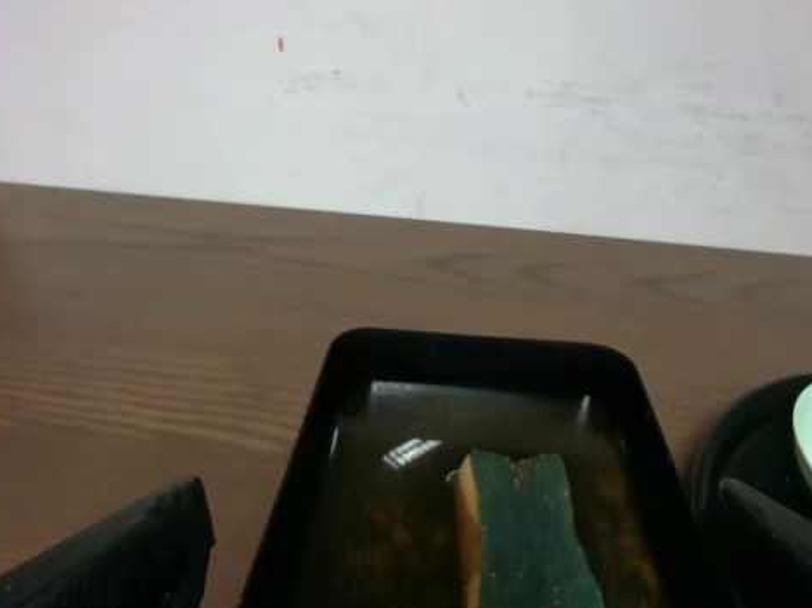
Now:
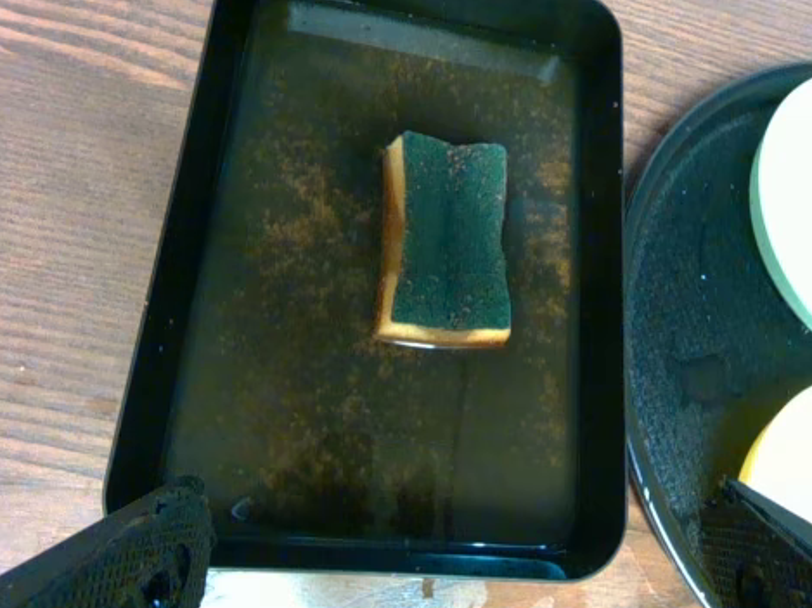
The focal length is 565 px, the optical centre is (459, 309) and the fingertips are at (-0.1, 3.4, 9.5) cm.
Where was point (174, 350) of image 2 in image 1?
out of view
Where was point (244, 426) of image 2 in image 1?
out of view
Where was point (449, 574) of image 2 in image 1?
out of view
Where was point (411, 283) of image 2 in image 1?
[494, 576]
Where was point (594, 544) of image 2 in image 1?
out of view
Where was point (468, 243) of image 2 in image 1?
[544, 539]
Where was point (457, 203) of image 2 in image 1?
[527, 506]
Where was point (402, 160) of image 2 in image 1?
[471, 472]
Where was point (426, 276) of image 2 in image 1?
[508, 572]
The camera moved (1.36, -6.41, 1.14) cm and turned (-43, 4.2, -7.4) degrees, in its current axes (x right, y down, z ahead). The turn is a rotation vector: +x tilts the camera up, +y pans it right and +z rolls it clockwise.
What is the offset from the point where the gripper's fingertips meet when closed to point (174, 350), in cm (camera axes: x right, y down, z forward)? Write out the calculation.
Same point in image 1: out of view, so can't triangulate
Depth by eye ≈ 22.2 cm
Right of the camera = (x - centre x) · depth / focal length = (174 - 459) · 22.2 / 565 = -11.2 cm
Down from the camera = (y - centre y) · depth / focal length = (350 - 309) · 22.2 / 565 = 1.6 cm
From the fingertips = (right, down, depth) - fingertips = (-11.2, 1.6, 22.2) - (-0.1, 3.4, 9.5) = (-11.1, -1.8, 12.7) cm
Between the fingers? no
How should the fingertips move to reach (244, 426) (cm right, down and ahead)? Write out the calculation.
Same point in image 1: out of view, so can't triangulate
Depth by eye ≈ 22.9 cm
Right of the camera = (x - centre x) · depth / focal length = (244 - 459) · 22.9 / 565 = -8.7 cm
Down from the camera = (y - centre y) · depth / focal length = (426 - 309) · 22.9 / 565 = 4.7 cm
From the fingertips = (right, down, depth) - fingertips = (-8.7, 4.7, 22.9) - (-0.1, 3.4, 9.5) = (-8.6, 1.3, 13.4) cm
Between the fingers? no
